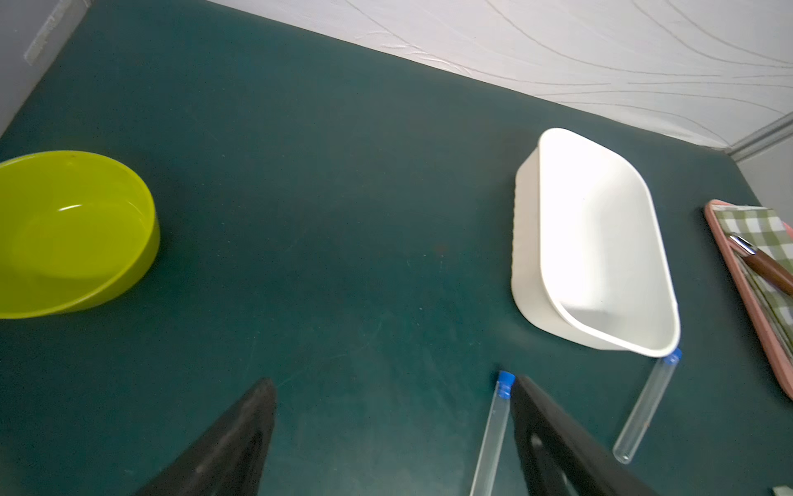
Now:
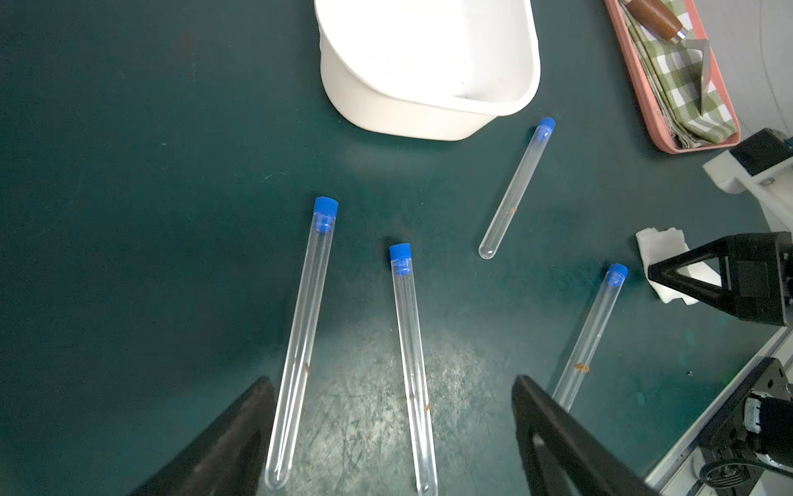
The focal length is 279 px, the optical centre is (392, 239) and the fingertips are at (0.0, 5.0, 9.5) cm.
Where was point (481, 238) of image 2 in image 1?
[615, 439]
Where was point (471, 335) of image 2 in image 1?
out of view
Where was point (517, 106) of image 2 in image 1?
[657, 353]
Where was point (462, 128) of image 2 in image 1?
[604, 346]
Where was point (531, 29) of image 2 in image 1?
[671, 292]
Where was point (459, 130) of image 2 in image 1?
[600, 346]
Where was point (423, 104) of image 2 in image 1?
[584, 331]
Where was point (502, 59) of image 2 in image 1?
[639, 302]
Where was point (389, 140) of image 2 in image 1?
[545, 333]
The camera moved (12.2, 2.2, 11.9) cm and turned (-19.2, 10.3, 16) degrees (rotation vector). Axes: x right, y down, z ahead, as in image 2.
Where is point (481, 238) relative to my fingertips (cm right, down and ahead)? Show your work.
Match in image 1: (615, 439)
Lens distortion: small
Corrected for the turn = (615, 439) rotated by (19.2, -10.3, -16) degrees = (546, 264)
Shift in x = 546 - 481 = 65 px
Pixels from centre = 546 - 392 = 154 px
Depth = (focal length * move right - pixels from centre * move ahead) / shift = (279 * 12.2 - 154 * 11.9) / 65 = (3403.8 - 1832.6) / 65 = 1571.2 / 65 = 24.2 cm
Right of the camera = (x - centre x) * depth / focal length = (481 - 392) * 24.2 / 279 = 7.7 cm
Down from the camera = (y - centre y) * depth / focal length = (238 - 239) * 24.2 / 279 = -0.1 cm
Offset = (right, down, depth) - fingertips = (7.7, -0.1, 24.2) - (0.0, 5.0, 9.5) = (7.7, -5.1, 14.7) cm
Would closing now pinch that exact spot? no
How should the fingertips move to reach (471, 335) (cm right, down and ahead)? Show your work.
Match in image 1: out of view, so can't triangulate
Estimated depth ≈ 22.0 cm
Right of the camera ≈ 6.3 cm
Down from the camera ≈ 7.1 cm
Offset = (right, down, depth) - fingertips = (6.3, 7.1, 22.0) - (0.0, 5.0, 9.5) = (6.3, 2.1, 12.5) cm
Would closing now pinch that exact spot? no
